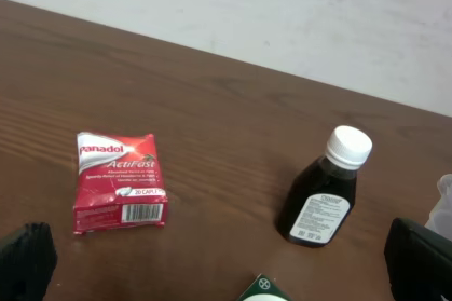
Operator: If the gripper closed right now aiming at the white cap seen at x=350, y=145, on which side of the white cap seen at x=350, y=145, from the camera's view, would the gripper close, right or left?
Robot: left
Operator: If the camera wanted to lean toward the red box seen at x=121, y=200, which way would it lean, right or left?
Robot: left
